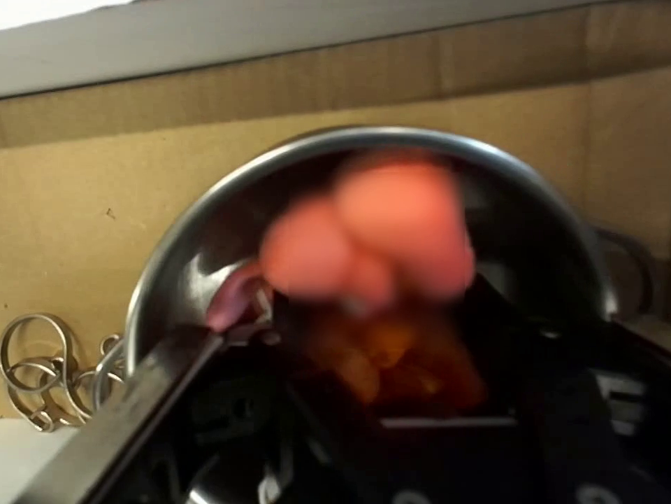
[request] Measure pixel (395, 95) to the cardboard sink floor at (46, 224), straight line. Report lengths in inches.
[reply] 6.1 inches.
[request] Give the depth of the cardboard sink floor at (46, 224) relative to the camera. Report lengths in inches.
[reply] 8.3 inches.
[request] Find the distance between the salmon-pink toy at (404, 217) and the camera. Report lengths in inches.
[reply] 5.2 inches.
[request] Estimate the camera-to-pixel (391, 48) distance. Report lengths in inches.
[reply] 6.4 inches.
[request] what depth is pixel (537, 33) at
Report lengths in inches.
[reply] 6.0 inches.
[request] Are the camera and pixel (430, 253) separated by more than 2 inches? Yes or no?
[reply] Yes.
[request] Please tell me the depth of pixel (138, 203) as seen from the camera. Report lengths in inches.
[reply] 7.8 inches.
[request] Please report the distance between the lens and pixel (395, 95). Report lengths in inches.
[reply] 6.6 inches.
